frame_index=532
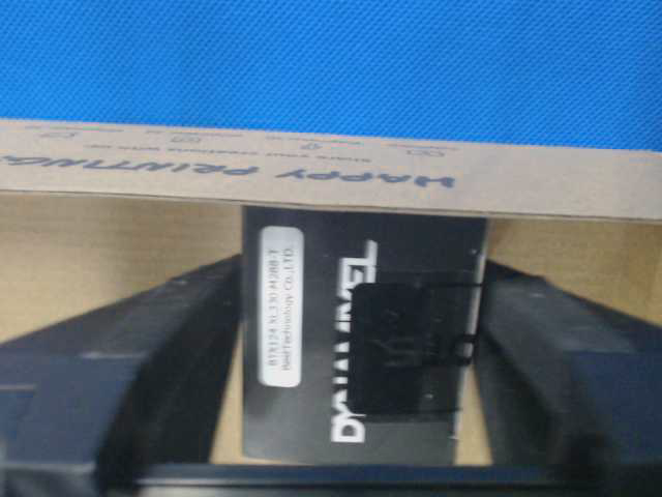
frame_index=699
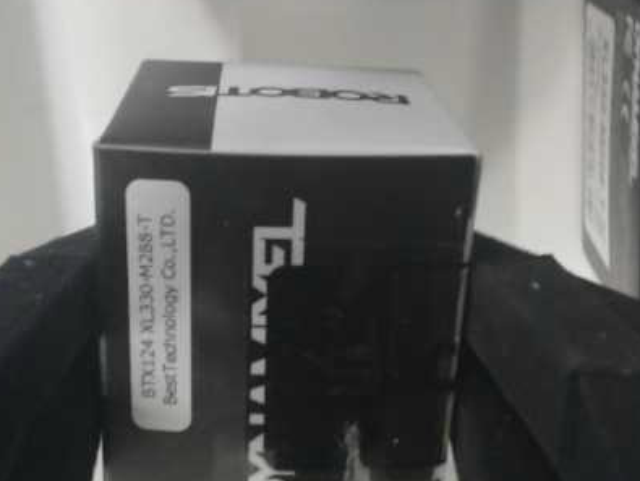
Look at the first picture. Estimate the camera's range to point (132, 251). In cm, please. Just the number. 18.0
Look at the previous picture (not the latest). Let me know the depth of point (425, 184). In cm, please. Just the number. 12.3
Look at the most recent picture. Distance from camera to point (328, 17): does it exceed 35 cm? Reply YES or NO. NO
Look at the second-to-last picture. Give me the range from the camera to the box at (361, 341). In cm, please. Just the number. 13.0
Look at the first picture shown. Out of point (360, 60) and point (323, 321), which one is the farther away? point (360, 60)
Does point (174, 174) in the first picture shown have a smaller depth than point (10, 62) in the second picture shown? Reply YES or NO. YES
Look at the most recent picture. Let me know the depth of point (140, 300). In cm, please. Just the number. 12.5
